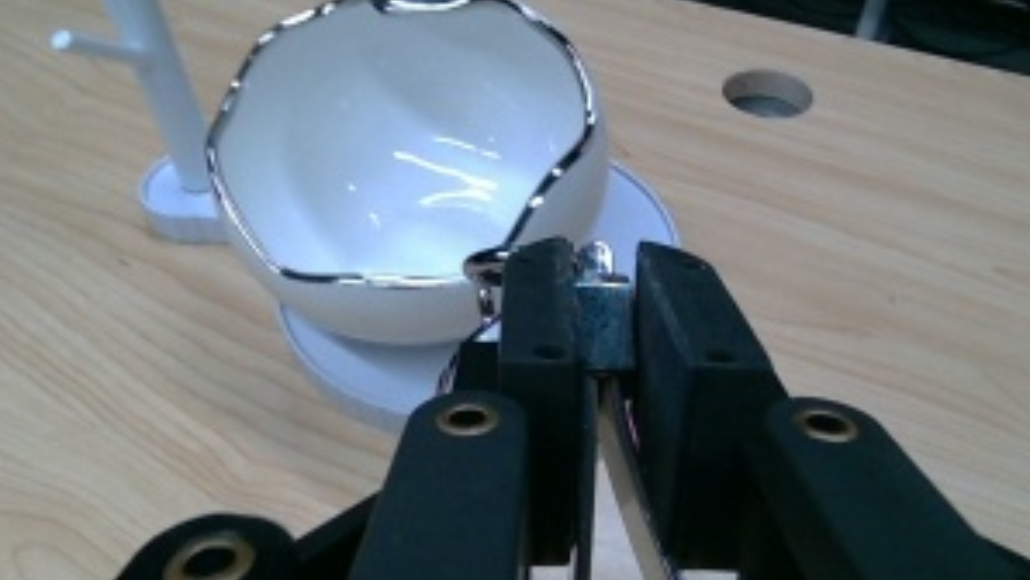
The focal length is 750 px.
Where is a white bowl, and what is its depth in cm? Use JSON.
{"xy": [406, 146], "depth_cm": 31.1}
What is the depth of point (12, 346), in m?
0.304
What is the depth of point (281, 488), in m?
0.256
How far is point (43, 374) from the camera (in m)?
0.294
